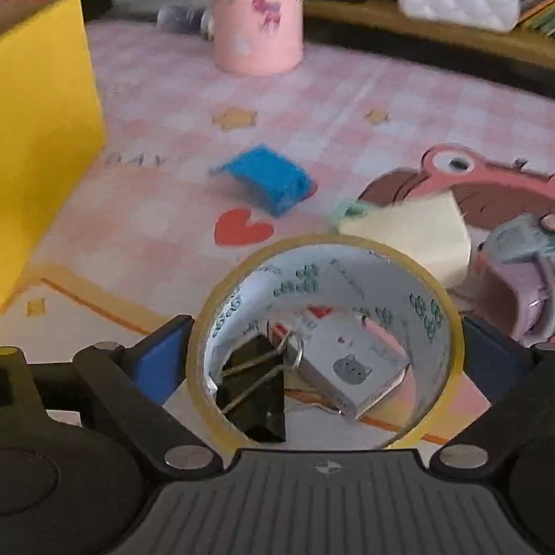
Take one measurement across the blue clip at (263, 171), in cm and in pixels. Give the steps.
Actual size ≈ 4.5 cm
Endpoints: (241, 153), (299, 202)
Size in the image = √((299 − 241)² + (202 − 153)²) = 76 px
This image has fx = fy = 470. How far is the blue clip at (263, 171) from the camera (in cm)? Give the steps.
Distance = focal length × actual size ÷ size in the image = 470 × 4.5 ÷ 76 = 27.8 cm
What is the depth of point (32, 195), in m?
0.233
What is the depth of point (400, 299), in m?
0.151
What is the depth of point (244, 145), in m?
0.326
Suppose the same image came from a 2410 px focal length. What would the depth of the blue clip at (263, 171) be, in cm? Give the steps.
Distance = focal length × actual size ÷ size in the image = 2410 × 4.5 ÷ 76 = 142.7 cm
